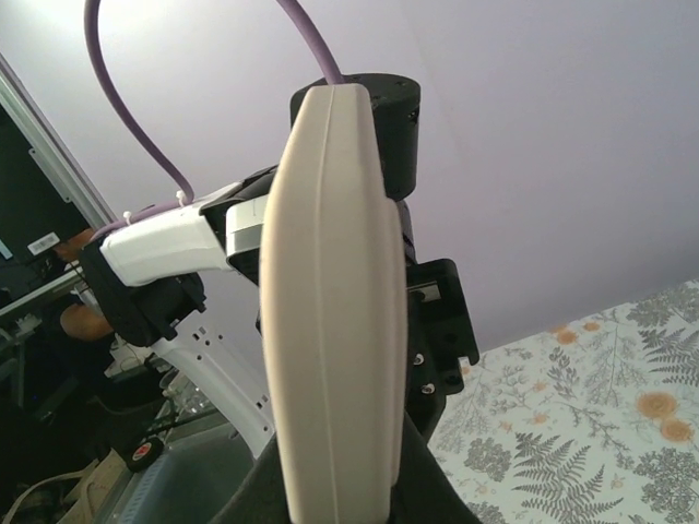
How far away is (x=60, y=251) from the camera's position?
34.94 inches

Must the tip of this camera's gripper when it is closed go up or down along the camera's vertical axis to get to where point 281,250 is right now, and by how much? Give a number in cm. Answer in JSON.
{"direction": "up", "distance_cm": 3.6}

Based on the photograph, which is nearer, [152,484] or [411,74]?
[411,74]

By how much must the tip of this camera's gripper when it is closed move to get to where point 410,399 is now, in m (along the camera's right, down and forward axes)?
(0.027, 0.028, 0.120)

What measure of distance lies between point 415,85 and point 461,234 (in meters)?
0.534

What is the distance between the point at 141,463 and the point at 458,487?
2.237 ft

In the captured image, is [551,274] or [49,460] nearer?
[551,274]

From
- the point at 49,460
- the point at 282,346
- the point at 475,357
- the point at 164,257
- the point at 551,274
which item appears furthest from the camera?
the point at 49,460

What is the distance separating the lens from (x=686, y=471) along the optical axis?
0.467 metres

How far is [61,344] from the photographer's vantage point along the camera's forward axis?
1469 millimetres

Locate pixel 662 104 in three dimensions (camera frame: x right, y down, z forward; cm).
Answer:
(43.3, -21.8, 65.3)

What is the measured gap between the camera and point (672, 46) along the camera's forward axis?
2.044ft

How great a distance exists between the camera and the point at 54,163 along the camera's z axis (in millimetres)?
755

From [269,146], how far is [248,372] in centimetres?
35.7

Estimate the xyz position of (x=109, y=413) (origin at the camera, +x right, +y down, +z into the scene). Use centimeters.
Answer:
(-85.0, 53.6, 163.3)

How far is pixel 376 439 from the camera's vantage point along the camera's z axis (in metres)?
0.059

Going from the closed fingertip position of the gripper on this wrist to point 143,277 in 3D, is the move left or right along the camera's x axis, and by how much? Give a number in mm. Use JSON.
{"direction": "left", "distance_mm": 196}

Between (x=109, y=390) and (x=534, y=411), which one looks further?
(x=109, y=390)

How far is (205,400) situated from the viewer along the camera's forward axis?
1.073m

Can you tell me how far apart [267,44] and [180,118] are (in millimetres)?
176

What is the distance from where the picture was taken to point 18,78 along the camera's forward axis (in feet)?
2.349

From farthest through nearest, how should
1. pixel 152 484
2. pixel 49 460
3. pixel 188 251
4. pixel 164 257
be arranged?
pixel 49 460
pixel 152 484
pixel 164 257
pixel 188 251

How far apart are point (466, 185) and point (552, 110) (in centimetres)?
15.4

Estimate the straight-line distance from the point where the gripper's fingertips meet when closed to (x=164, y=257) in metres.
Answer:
0.355

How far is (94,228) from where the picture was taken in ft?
2.645

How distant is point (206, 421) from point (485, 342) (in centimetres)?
60.2

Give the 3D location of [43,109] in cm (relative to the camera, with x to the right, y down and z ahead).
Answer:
(-48.6, -24.2, 73.2)
